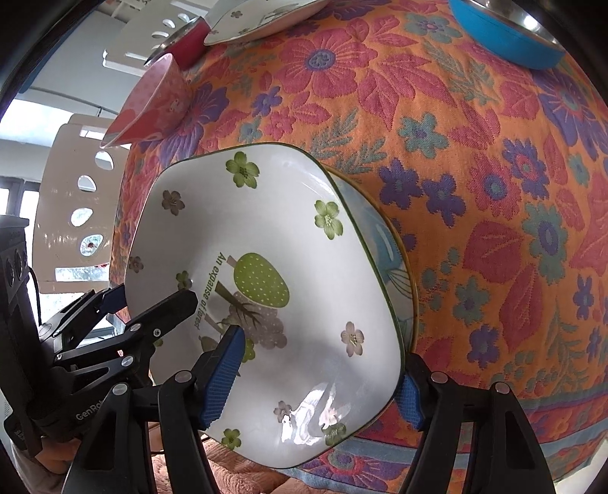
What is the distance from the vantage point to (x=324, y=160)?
0.148 meters

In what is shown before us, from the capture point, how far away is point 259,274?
13.9cm

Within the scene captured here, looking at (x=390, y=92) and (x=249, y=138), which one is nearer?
(x=390, y=92)

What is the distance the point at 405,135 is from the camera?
0.126 meters

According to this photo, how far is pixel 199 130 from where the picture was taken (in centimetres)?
19.9

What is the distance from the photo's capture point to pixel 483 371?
10.7 centimetres

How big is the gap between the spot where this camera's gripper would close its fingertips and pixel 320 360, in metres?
0.017

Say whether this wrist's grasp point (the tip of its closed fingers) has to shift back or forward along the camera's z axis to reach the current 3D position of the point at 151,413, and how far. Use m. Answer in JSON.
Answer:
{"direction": "back", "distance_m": 0.073}

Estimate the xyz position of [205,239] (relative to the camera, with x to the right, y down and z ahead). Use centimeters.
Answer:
(-6.5, -2.0, 14.2)

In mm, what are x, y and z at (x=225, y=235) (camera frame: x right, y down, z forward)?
(-49, -21, 137)

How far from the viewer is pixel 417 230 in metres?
0.126

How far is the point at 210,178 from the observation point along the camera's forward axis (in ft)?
0.376

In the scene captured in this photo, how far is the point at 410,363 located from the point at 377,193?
10.0cm

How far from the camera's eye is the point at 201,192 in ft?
0.400

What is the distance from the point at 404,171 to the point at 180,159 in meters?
0.222

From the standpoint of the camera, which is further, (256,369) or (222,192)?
(256,369)

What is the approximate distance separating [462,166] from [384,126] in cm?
5.9

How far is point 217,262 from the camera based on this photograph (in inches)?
5.73

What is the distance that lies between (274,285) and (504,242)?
0.145 meters

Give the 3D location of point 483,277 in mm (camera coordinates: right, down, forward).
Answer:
(105, 5, 110)

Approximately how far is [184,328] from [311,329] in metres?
0.099

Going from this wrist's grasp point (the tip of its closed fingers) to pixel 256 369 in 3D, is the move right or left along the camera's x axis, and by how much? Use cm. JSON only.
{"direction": "left", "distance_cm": 3.4}

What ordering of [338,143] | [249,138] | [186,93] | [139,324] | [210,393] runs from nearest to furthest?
[210,393] → [139,324] → [338,143] → [249,138] → [186,93]

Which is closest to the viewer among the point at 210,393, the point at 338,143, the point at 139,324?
the point at 210,393

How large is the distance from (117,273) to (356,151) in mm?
350

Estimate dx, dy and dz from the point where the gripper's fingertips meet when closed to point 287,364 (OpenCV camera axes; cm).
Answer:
(-1.3, 2.2, 0.7)

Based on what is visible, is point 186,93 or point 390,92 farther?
point 186,93
